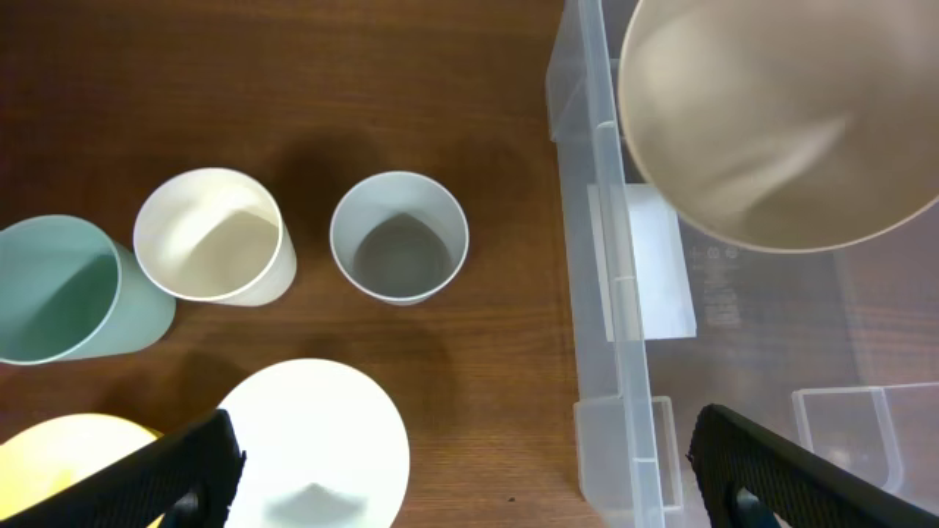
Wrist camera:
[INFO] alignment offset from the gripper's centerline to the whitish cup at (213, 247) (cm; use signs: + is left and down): [17.4, 5.8]
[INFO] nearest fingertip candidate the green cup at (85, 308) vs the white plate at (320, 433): white plate
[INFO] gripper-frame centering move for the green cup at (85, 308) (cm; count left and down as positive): [25.2, 8.9]
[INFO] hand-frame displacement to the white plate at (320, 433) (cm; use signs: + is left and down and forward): [9.8, 16.3, 15.9]
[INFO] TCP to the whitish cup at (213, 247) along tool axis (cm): 22.2
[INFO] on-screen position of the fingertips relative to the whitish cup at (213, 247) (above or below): below
